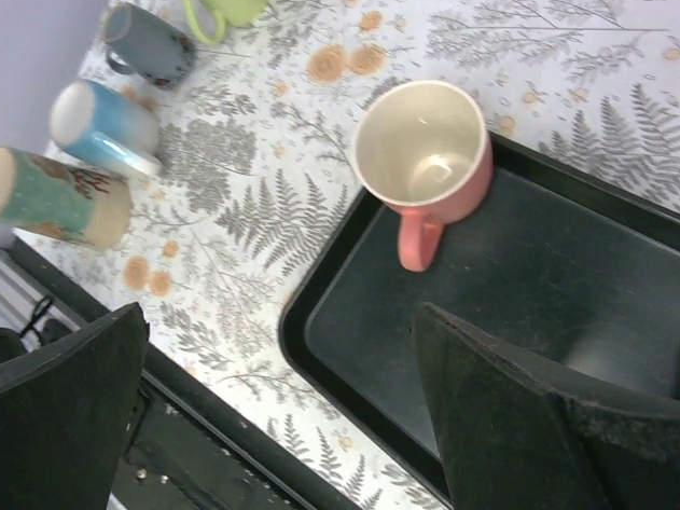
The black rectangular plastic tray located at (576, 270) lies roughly 271 millimeters from the fingertips.
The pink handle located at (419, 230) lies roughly 171 millimeters from the fingertips.
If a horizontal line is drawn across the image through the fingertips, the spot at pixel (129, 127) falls above it.
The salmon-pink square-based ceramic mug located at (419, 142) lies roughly 252 millimeters from the fingertips.
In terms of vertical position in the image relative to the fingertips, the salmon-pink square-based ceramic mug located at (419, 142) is further up.
